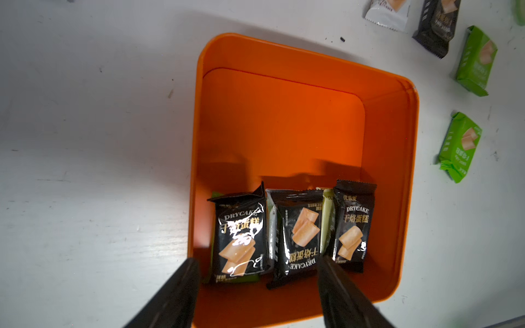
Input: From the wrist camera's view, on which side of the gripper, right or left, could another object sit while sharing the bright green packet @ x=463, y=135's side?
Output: Right
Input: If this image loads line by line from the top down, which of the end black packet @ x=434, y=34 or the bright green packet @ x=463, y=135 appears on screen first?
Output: The end black packet
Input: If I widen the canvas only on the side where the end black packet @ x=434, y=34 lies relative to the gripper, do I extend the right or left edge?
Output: Right
